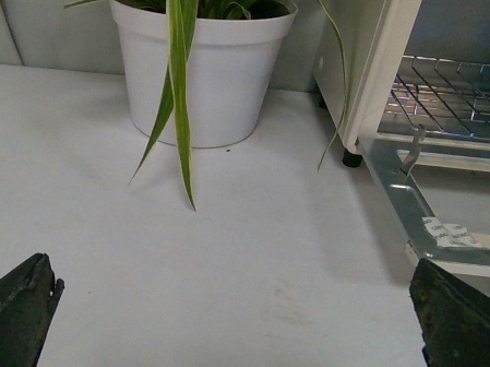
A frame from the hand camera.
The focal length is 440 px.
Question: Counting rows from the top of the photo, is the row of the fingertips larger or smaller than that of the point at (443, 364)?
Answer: Smaller.

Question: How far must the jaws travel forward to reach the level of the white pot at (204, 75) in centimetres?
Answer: Approximately 30.1 centimetres.

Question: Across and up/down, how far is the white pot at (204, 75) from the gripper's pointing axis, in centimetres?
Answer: Right 0.6 centimetres and down 3.7 centimetres.

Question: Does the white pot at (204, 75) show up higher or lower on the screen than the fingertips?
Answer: Higher.

